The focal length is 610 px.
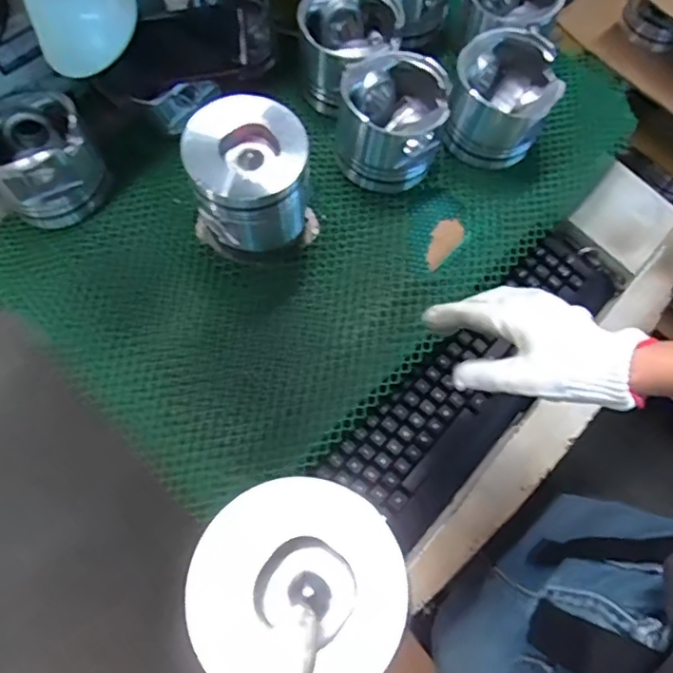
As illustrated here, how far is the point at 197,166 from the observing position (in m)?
0.533

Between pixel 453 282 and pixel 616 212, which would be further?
pixel 616 212

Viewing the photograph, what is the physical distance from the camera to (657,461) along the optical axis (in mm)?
1263

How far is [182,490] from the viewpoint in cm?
56.8

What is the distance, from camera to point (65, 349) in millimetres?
609

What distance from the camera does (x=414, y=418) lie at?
2.202 feet

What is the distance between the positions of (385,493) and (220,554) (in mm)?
354

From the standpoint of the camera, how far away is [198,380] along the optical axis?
0.596 m

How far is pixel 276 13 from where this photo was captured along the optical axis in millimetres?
729

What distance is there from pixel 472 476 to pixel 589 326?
0.257 m

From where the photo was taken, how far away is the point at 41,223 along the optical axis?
66.3 cm

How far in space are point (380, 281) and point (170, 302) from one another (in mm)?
217

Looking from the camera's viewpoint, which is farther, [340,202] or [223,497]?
[340,202]

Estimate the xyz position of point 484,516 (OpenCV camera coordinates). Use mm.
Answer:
(158, 193, 655)

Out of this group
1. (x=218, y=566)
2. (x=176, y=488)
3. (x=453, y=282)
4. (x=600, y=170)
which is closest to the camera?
(x=218, y=566)

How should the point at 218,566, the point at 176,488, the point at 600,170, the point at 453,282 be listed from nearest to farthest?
the point at 218,566
the point at 176,488
the point at 453,282
the point at 600,170

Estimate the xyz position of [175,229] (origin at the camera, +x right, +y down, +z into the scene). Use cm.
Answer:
(-17.1, -11.4, 64.9)

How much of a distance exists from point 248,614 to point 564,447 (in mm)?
481

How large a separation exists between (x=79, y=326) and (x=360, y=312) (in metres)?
0.283

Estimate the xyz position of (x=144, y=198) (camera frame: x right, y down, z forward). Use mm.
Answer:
(-208, -150, 664)

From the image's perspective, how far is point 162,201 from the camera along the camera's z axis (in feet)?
2.163

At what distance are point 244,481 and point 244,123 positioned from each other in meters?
0.328

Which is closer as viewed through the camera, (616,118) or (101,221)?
(101,221)
